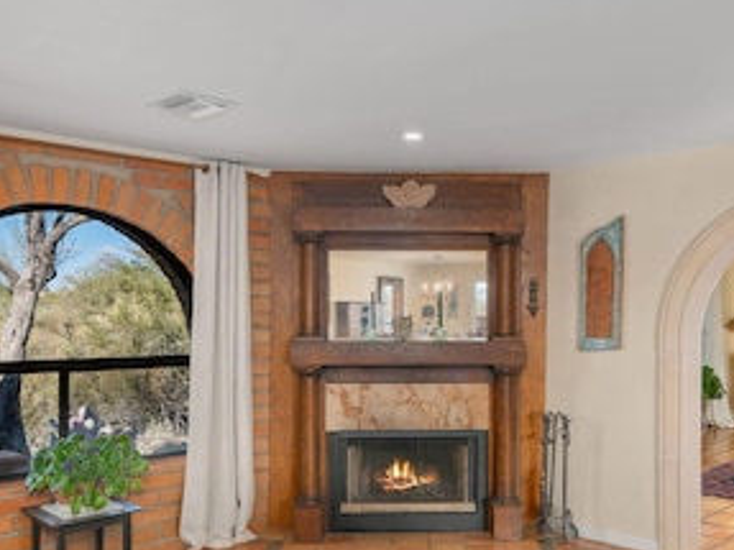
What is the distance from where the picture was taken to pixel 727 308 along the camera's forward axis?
8.54m

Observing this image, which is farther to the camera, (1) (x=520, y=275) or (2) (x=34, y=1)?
(1) (x=520, y=275)

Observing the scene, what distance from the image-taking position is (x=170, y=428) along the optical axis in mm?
4340

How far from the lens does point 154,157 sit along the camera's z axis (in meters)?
4.19

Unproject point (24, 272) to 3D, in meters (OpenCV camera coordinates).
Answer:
(-1.78, 0.00, 3.92)

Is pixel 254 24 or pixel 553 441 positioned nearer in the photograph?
pixel 254 24

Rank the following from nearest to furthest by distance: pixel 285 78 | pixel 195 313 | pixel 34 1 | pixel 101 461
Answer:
pixel 34 1, pixel 285 78, pixel 101 461, pixel 195 313

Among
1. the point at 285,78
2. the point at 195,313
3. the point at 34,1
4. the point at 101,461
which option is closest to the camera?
the point at 34,1

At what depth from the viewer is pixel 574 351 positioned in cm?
438

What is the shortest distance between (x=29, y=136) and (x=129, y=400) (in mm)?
1510

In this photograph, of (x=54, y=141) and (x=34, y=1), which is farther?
(x=54, y=141)

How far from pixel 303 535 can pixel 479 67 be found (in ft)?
9.71

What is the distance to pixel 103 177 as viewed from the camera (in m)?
4.05

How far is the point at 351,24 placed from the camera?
2.35 meters

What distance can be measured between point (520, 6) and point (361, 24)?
506 mm

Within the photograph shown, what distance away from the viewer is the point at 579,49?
249 centimetres

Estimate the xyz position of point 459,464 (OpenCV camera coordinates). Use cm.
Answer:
(61, 123, 447)

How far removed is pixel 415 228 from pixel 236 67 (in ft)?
6.21

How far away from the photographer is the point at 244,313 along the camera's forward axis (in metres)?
4.39

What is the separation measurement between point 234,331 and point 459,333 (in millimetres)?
1387

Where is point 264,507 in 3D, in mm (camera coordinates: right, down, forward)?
(-625, 1481, 4468)

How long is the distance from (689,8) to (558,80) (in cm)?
72

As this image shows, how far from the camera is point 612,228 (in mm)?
4216
